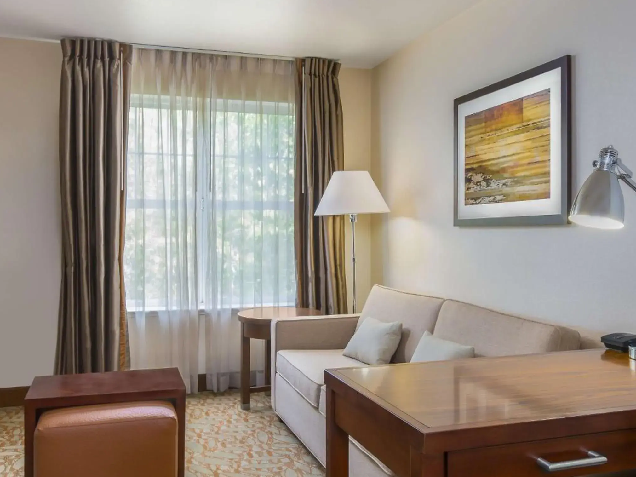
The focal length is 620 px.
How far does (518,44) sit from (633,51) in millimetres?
783

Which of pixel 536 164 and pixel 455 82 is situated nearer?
pixel 536 164

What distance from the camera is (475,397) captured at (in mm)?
1500

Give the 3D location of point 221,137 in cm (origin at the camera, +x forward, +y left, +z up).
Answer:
(464, 71, 75)

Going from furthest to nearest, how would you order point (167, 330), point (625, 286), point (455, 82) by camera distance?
point (167, 330), point (455, 82), point (625, 286)

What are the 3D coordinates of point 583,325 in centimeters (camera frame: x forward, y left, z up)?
(268, -116, -38)

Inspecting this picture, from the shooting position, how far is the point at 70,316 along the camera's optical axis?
4238 mm

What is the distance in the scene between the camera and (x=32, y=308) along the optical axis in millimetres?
4324

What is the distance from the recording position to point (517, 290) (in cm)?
313

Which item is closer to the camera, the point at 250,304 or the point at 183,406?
the point at 183,406

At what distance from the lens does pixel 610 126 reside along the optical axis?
2.56 metres

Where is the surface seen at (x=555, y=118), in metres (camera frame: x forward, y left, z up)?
(2.85, -1.10, 0.56)

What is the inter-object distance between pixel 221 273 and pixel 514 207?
7.61 feet

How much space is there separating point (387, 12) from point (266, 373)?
259cm

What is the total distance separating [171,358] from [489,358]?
3102 mm

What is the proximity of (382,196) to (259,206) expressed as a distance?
95 centimetres

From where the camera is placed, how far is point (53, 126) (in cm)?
435

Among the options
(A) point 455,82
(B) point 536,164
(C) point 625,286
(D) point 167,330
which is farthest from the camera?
(D) point 167,330

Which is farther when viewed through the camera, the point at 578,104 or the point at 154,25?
the point at 154,25

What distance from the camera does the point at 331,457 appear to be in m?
1.76

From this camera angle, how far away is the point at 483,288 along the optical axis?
135 inches

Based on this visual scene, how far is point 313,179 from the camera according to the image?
15.5ft

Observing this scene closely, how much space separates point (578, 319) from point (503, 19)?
1.61 meters
